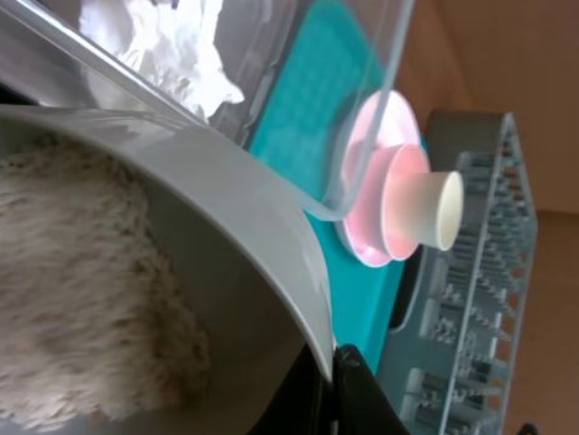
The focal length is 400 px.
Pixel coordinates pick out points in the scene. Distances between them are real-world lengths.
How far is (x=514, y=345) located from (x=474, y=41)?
0.59 m

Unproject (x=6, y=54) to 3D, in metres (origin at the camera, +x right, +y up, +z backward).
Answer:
(-0.117, 0.068, -0.178)

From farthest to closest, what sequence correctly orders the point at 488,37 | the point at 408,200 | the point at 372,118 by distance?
the point at 488,37
the point at 408,200
the point at 372,118

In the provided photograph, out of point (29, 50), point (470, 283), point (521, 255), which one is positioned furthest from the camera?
point (521, 255)

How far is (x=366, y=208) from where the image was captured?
368 millimetres

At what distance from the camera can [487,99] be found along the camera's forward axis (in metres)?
0.69

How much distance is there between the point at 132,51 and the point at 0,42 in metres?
0.05

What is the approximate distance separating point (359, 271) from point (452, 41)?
0.40 metres

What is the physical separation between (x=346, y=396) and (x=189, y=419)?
3.81 inches

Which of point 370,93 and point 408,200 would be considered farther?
point 408,200

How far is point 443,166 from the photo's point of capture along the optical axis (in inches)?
20.91

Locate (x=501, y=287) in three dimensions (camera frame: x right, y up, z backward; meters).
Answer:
(0.383, -0.126, -0.687)

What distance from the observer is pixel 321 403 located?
73mm

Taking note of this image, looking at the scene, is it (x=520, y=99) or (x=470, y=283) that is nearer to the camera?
(x=470, y=283)

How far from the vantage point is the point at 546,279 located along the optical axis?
1.00m

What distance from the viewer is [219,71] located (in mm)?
235

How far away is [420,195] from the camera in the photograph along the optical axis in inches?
14.42

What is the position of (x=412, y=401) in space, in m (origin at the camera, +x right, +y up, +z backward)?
(0.144, -0.215, -0.455)

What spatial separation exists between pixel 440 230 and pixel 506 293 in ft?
1.49

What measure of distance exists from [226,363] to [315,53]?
26.3 cm

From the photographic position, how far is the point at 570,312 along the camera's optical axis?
94.6 cm

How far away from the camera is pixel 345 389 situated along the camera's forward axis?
0.07m

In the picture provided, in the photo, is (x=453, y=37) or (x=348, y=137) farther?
(x=453, y=37)
